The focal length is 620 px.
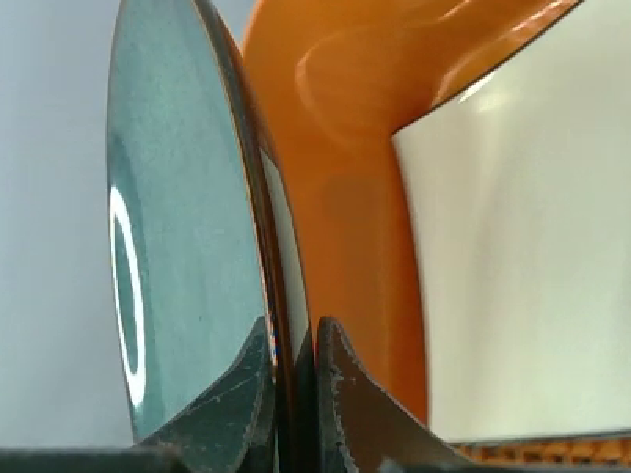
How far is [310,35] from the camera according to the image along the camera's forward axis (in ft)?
1.256

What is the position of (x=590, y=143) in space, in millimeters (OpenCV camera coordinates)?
(135, -45, 300)

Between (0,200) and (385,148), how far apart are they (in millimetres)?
541

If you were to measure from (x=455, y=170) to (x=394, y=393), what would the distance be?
0.143 metres

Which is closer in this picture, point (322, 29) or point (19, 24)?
point (322, 29)

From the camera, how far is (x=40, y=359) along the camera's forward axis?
80.4 cm

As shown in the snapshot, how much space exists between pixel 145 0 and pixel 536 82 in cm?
22.9

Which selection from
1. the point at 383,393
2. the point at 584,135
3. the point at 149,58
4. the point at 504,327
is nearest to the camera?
the point at 383,393

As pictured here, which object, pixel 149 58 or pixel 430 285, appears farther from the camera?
pixel 430 285

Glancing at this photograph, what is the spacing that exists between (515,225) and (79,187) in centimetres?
61.3

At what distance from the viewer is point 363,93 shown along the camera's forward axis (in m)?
0.414

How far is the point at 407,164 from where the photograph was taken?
419 millimetres

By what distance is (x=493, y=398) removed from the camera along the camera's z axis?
334 millimetres

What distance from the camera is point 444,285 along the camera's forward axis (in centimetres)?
37.7

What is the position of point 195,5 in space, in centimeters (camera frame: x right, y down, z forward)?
(-2.6, -5.0, 13.5)

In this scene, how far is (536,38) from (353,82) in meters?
0.120

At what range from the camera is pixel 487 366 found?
0.340 metres

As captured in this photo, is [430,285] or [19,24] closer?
[430,285]

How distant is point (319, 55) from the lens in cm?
39.4

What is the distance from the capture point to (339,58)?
0.399 m

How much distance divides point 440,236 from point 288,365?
291 mm

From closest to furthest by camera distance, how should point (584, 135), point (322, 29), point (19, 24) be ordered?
point (584, 135)
point (322, 29)
point (19, 24)

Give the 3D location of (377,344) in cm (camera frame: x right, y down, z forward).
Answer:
(3.9, 6.8, 38.3)
